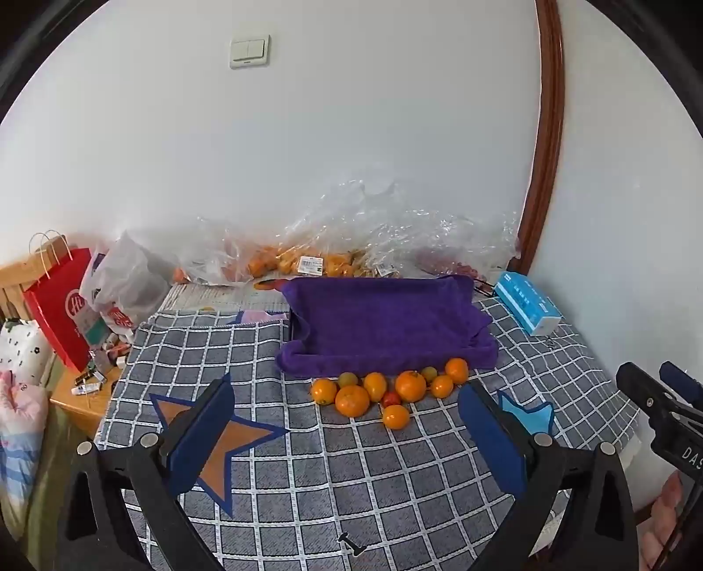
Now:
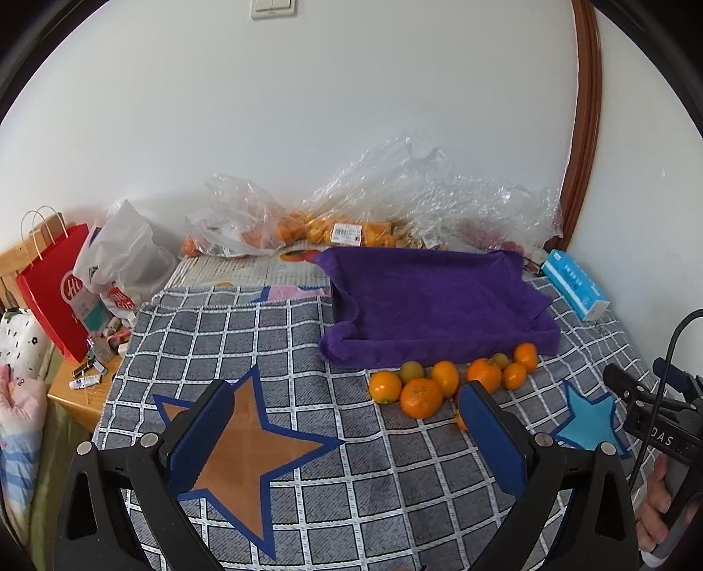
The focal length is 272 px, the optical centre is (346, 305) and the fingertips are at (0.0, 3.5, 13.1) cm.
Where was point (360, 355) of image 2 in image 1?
[306, 367]
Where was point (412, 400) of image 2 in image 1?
[343, 401]
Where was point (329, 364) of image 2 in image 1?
[283, 373]
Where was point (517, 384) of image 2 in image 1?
[444, 393]
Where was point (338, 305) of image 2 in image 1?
[296, 327]
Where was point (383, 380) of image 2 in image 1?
[321, 385]
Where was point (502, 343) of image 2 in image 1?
[433, 358]
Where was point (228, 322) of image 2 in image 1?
[209, 340]
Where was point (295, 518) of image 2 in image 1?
[248, 485]
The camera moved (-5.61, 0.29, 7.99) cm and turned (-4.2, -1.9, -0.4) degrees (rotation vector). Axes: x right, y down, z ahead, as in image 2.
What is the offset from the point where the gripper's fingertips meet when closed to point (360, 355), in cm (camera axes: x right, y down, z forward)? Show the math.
In image 1: (306, 367)
Lens distortion: small
Corrected for the turn = (306, 367) rotated by (4.2, 1.9, 0.4) degrees = (315, 346)
Disparity in x = 315 − 360 = -45 px
Pixels from centre = 315 − 346 = -31 px
Depth = (focal length × move right − pixels from centre × move ahead) / disparity = (272 × (-5.61) − (-31) × 7.99) / (-45) = (-1525.92 − (-247.69)) / (-45) = -1278.23 / (-45) = 28.4 cm
Right of the camera = (x − centre x) × depth / focal length = (360 − 346) × 28.4 / 272 = 1.5 cm
Down from the camera = (y − centre y) × depth / focal length = (355 − 305) × 28.4 / 272 = 5.2 cm
From the fingertips = (right, down, depth) − fingertips = (1.5, 5.2, 28.4) − (0.0, 3.5, 13.1) = (1.5, 1.7, 15.3) cm
Is that point where the fingertips would close? no
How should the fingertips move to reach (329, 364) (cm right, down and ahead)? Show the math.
In image 1: (283, 373)
Lens distortion: too large to triangulate
Depth by eye ≈ 27.9 cm
Right of the camera ≈ -1.8 cm
Down from the camera ≈ 6.2 cm
From the fingertips = (right, down, depth) − fingertips = (-1.8, 6.2, 27.9) − (0.0, 3.5, 13.1) = (-1.8, 2.7, 14.8) cm
Is that point where the fingertips would close? no
